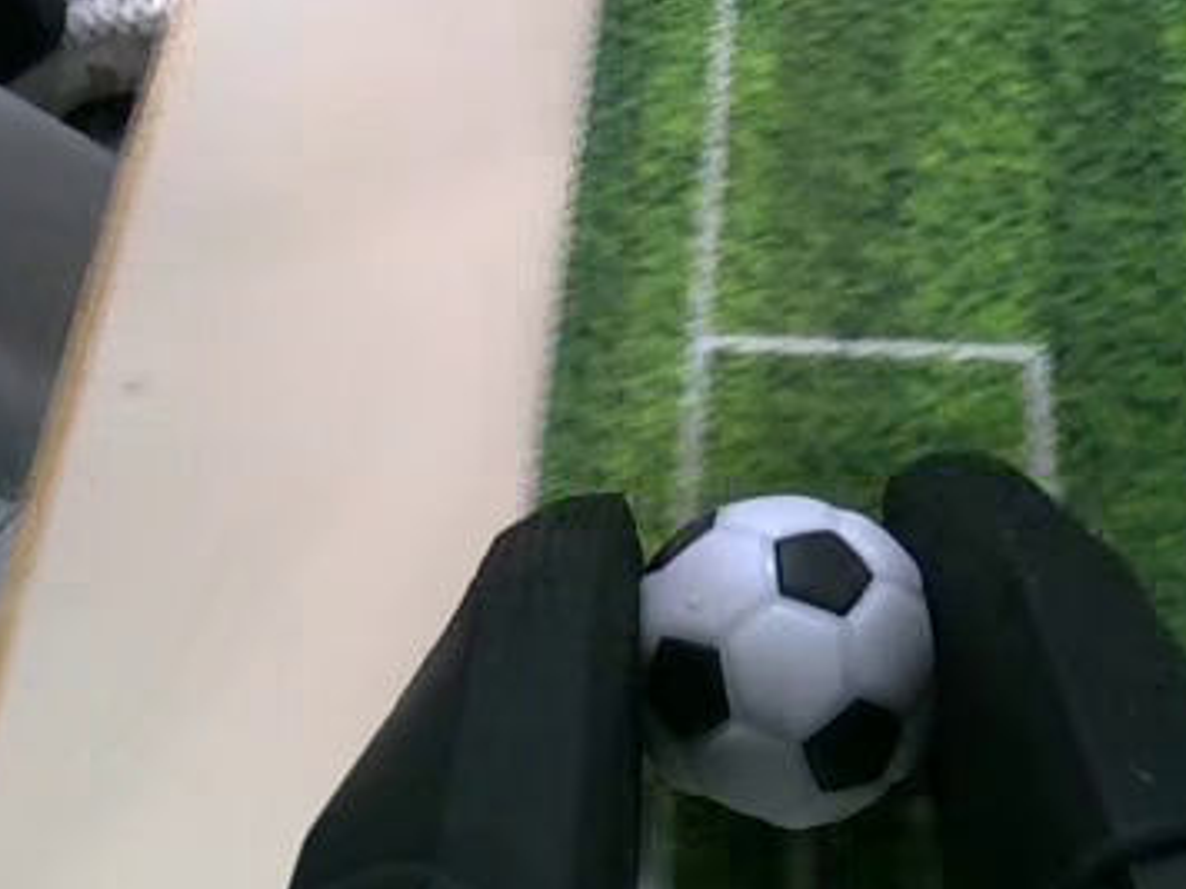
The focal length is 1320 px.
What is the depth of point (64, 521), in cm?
11.4
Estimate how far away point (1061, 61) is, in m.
0.131
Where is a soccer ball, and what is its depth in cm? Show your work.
Location: (787, 657)
Edge pixels: (786, 497), (786, 827)
Span in the image = 827 - 497 = 330 px
Actual span ~ 2.1 cm
Distance = focal length * actual span / span in the image = 1320 * 2.1 / 330 = 8.4 cm
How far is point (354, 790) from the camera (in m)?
0.066
